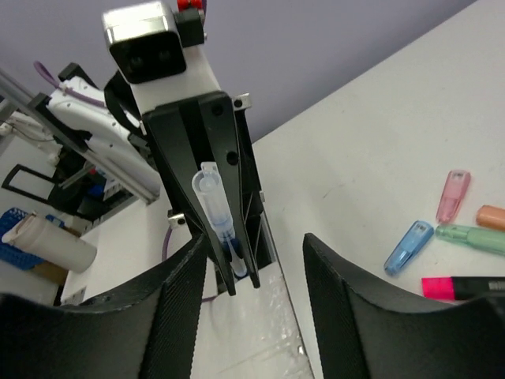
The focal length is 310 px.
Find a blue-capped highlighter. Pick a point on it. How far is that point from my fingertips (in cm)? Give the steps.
Where the fingertips would meet: pixel (255, 231), depth ~ 14.9 cm
Blue-capped highlighter: pixel (420, 233), depth ~ 40.9 cm
Ahead = object depth - fingertip depth = 40.9 - 14.9 = 26.0 cm
Right of the fingertips ~ 21.5 cm
Down from the fingertips ~ 3.4 cm
Distance = sqrt(ahead**2 + right**2 + down**2) = sqrt(26.0**2 + 21.5**2 + 3.4**2) = 33.9 cm
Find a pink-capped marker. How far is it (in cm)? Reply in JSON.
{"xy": [458, 178], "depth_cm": 42.4}
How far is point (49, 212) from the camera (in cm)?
214.1
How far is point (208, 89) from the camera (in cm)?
21.6
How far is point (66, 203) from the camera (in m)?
1.703
